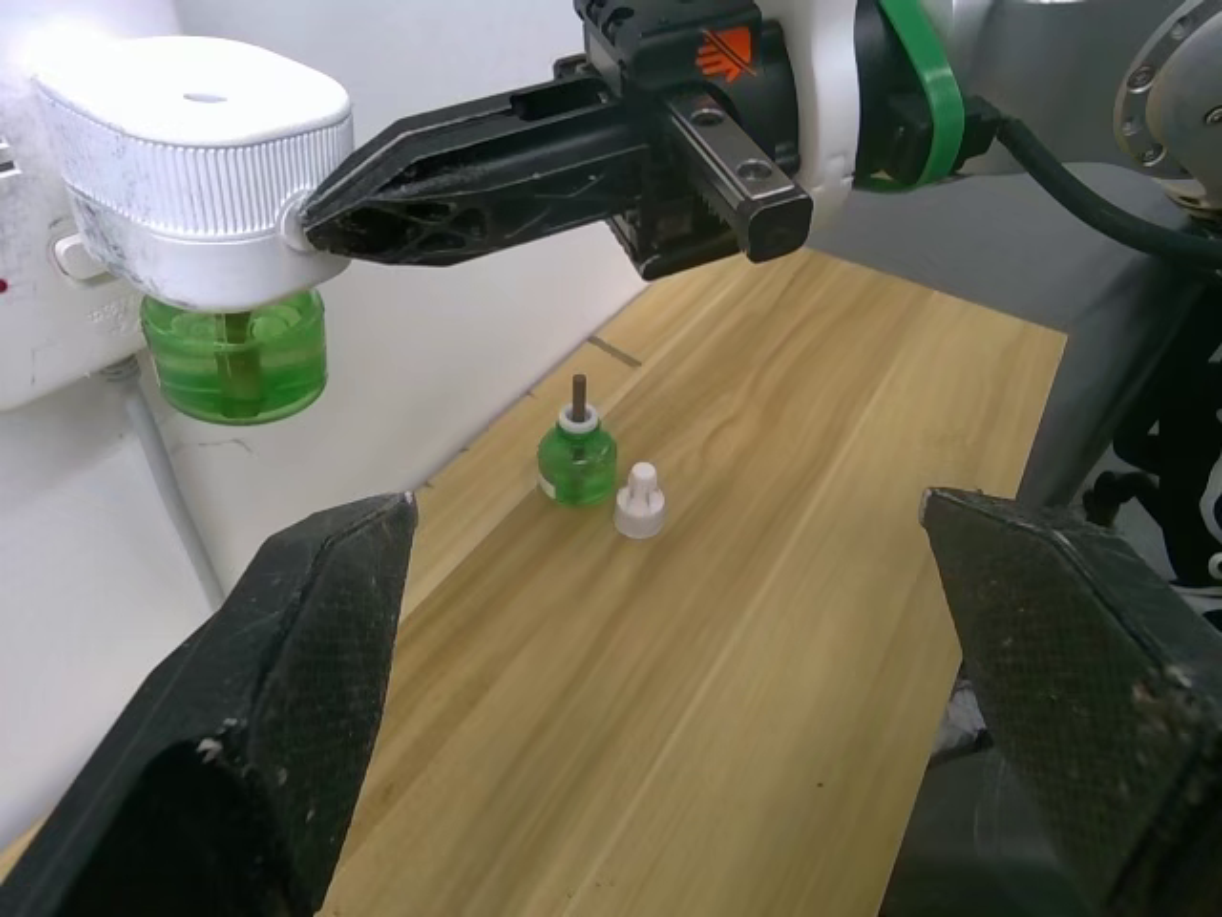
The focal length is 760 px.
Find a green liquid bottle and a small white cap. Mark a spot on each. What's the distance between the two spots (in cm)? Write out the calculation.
Green liquid bottle: pixel (575, 449), depth ≈ 40.3 cm
Small white cap: pixel (638, 501), depth ≈ 40.3 cm
Offset in the image plane ≈ 4.3 cm
Depth offset = 40.3 - 40.3 = 0.0 cm
Total distance = sqrt(offset in the image plane^2 + depth offset^2) = sqrt(4.3^2 + 0.0^2) = 4.3 cm
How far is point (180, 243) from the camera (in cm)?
14.2
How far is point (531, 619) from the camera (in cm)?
37.9
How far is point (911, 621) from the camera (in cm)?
38.2
